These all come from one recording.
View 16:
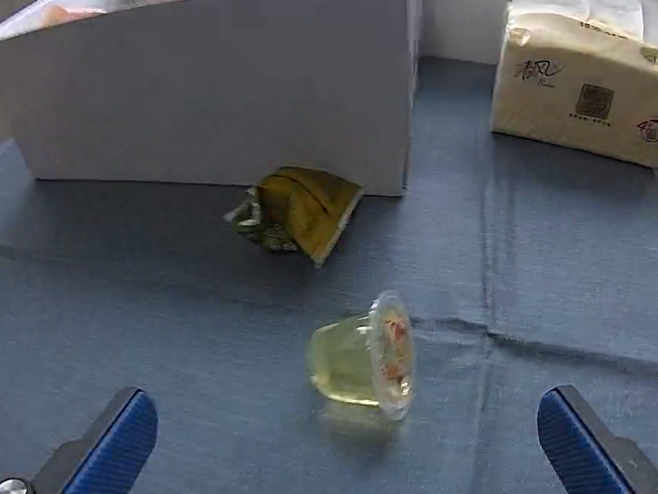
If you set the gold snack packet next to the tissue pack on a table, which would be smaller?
gold snack packet

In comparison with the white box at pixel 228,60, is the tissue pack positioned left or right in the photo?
right

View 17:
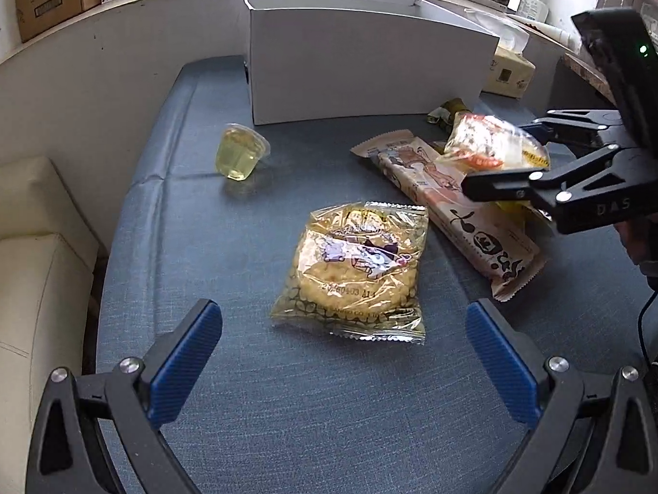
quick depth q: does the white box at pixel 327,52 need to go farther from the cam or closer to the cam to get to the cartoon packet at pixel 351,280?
closer

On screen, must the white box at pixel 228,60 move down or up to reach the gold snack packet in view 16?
down

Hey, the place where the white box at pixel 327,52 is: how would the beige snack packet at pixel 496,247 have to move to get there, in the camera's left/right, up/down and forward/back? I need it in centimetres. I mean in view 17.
12.1 left, 17.5 up, 6.2 forward

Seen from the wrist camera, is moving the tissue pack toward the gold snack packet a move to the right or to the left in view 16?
left

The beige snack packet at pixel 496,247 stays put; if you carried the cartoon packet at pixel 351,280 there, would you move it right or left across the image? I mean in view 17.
right

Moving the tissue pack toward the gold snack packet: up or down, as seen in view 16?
down

